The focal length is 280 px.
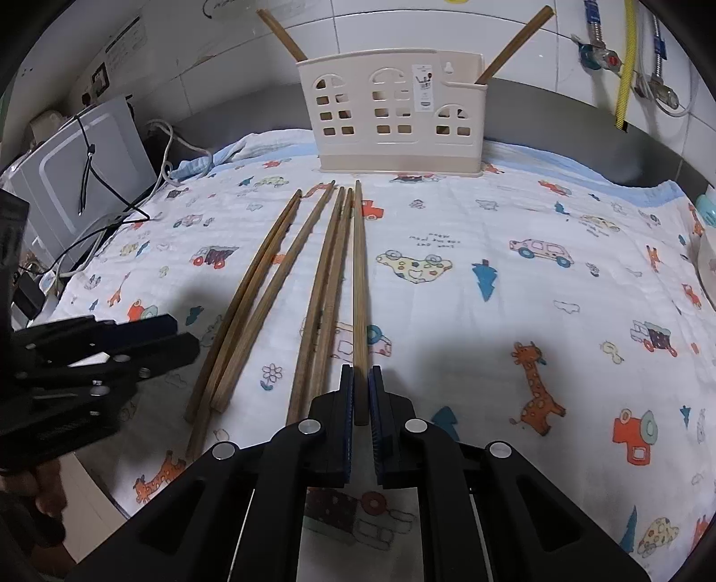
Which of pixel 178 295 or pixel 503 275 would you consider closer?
pixel 503 275

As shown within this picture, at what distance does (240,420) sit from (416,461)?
9.8cm

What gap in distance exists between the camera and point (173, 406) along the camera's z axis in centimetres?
13.2

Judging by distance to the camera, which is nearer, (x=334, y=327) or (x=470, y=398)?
(x=470, y=398)

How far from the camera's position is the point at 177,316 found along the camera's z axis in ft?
0.59

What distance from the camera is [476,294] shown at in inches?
6.24

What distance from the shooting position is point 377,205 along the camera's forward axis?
23.4 cm

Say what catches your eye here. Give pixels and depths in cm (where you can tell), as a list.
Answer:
- beige utensil holder (394, 117): 22.8 cm
- yellow hose (627, 63)
- cartoon-print cloth (515, 296): 15.4 cm
- white appliance (76, 177)

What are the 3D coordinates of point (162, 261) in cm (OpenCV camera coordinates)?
(-20.4, -4.6, 23.4)

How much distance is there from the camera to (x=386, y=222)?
21.6 centimetres

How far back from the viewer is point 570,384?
112 mm

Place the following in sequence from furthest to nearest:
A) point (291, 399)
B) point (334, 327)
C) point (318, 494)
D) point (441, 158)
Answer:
point (441, 158)
point (334, 327)
point (291, 399)
point (318, 494)

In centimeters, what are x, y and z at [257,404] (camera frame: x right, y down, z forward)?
(-5.2, 5.2, 13.2)

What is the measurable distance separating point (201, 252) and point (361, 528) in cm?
25.1

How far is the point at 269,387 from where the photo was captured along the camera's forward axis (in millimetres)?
138

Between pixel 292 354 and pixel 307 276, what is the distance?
0.200ft

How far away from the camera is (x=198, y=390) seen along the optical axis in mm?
138

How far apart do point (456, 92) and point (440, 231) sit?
0.15 metres
